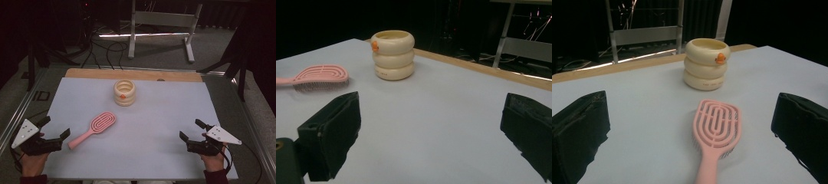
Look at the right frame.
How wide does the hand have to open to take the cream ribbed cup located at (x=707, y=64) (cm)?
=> 9.8 cm.
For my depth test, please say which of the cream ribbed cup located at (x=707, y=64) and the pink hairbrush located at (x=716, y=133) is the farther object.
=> The cream ribbed cup.
